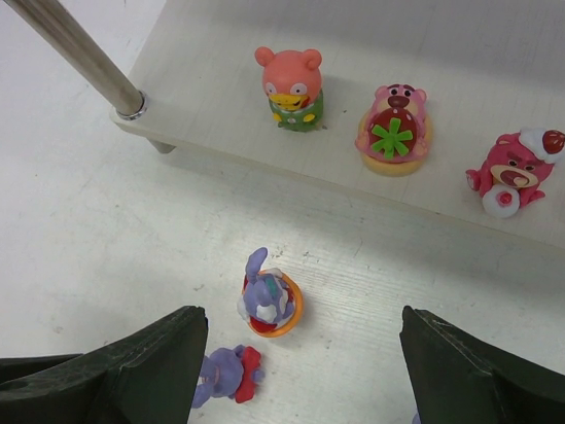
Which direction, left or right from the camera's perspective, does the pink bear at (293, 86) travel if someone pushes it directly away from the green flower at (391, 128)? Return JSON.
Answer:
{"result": "left"}
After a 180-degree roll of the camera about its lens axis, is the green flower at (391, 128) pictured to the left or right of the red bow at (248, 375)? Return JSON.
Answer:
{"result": "left"}
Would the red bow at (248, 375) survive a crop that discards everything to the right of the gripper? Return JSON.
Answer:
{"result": "yes"}
